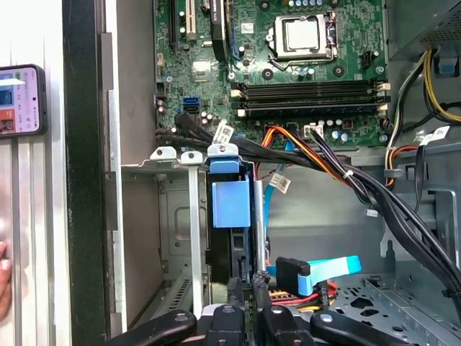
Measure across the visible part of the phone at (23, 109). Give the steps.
True size ≈ 7.8 cm
Opposite edges: (23, 65), (23, 135)
Size in pixels = 135 − 65 = 70 px
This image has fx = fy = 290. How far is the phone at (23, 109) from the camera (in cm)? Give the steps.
Depth = focal length × true size ÷ size in pixels = 290 × 7.8 ÷ 70 = 32.3 cm
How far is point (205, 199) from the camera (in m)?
0.169
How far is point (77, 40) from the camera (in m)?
0.148
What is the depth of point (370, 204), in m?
0.242
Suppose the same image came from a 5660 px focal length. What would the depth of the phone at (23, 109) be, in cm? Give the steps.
Depth = focal length × true size ÷ size in pixels = 5660 × 7.8 ÷ 70 = 630.7 cm
